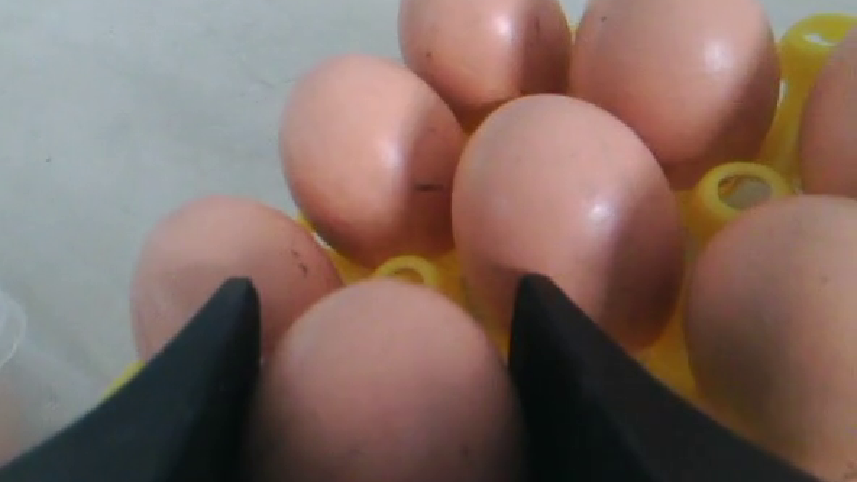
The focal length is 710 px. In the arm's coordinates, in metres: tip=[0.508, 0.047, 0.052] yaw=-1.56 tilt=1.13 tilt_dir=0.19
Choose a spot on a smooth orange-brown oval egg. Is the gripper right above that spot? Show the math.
Smooth orange-brown oval egg: at (381, 416)
Where the gripper would land: (388, 329)
Offset right in the image ≈ 0.007 m
Offset up in the image ≈ -0.023 m
Image right, in the arm's axes = (cos(yaw), sin(yaw)) = (cos(-1.56), sin(-1.56)) = (0.011, -1.000)
Image up, in the arm's axes = (-sin(yaw), cos(yaw)) = (1.000, 0.011)
Move = offset right * image right + offset up * image up = 0.007 * (0.011, -1.000) + (-0.023) * (1.000, 0.011) = (-0.023, -0.007) m
New position = tip + move = (0.508, 0.047) + (-0.023, -0.007) = (0.485, 0.040) m
Distance to move = sqrt((-0.023)^2 + (-0.007)^2) = 0.024 m
Lined up (within 0.02 m)? 0.024 >= 0.02, so no
